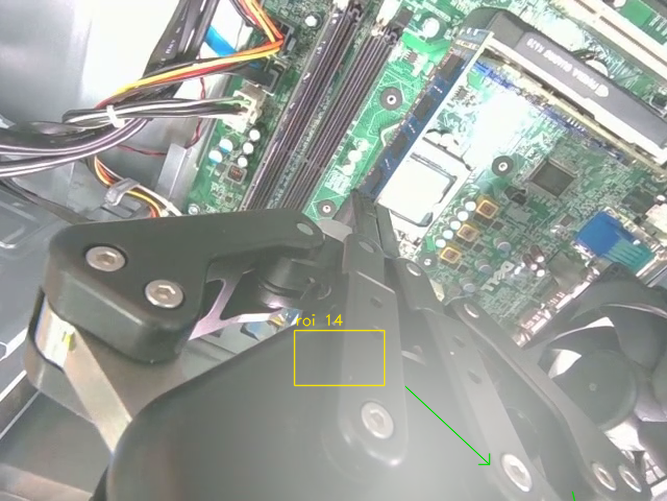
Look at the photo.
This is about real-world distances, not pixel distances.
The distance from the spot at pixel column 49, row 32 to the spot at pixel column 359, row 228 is 22.5 cm.
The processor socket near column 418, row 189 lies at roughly 24.1 cm from the camera.
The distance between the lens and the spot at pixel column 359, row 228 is 14.3 cm.
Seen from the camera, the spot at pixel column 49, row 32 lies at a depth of 23.3 cm.
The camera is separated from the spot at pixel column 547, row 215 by 24.9 cm.
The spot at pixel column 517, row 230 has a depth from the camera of 25.6 cm.
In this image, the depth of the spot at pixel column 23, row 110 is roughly 25.3 cm.
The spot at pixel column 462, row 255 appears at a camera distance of 26.5 cm.
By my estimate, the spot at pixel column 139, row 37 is 23.0 cm from the camera.
